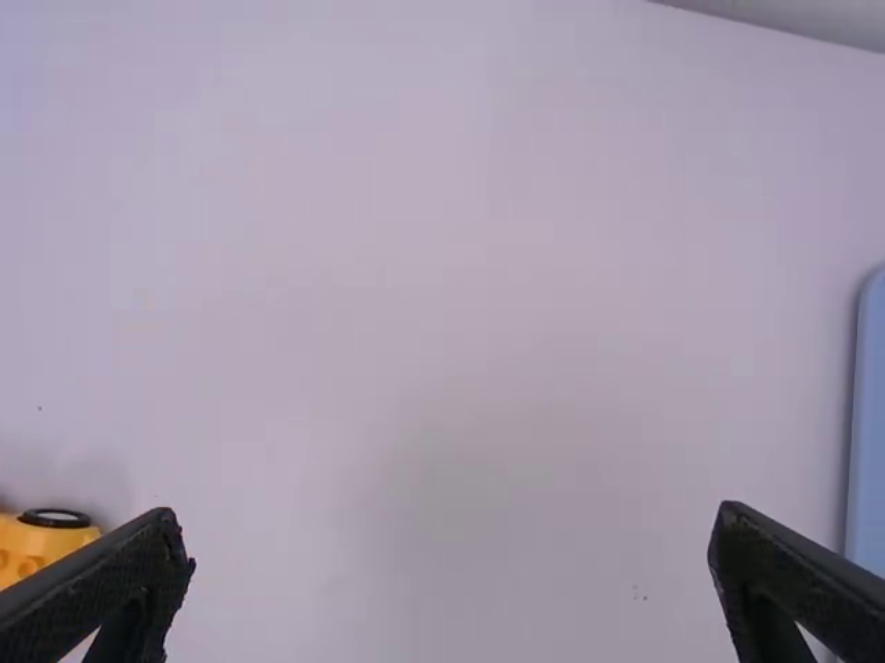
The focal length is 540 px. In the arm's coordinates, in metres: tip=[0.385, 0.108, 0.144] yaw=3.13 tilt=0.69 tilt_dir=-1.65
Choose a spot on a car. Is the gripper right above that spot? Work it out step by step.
Car: at (38, 542)
Where the gripper would land: (430, 492)
Offset right in the image ≈ -0.168 m
Offset up in the image ≈ -0.018 m
Image right, in the arm's axes = (cos(yaw), sin(yaw)) = (cos(3.13), sin(3.13)) = (-1.000, 0.012)
Image up, in the arm's axes = (-sin(yaw), cos(yaw)) = (-0.012, -1.000)
Move = offset right × image right + offset up × image up = -0.168 × (-1.000, 0.012) + (-0.018) × (-0.012, -1.000) = (0.168, 0.016) m
Target = tip + move = (0.385, 0.108) + (0.168, 0.016) = (0.553, 0.124) m
Distance to move = √(0.168² + 0.016²) = 0.169 m
Lined up (within 0.02 m)? 0.169 ≥ 0.02, so no
